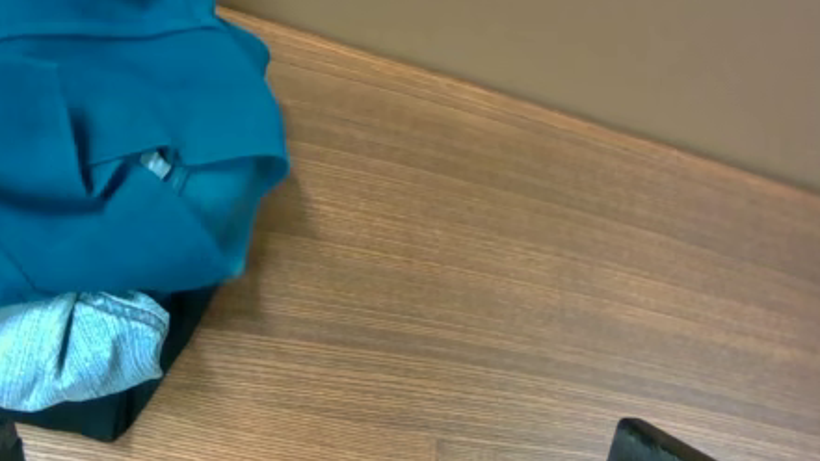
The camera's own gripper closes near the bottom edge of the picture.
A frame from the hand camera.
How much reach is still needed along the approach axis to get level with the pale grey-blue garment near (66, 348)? 13.0cm or so.
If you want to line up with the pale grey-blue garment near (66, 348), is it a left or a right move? It's left for the pale grey-blue garment near (66, 348).
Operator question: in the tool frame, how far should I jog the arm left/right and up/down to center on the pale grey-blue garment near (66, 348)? It's 10.4cm to the left and 7.8cm down in the gripper's frame.
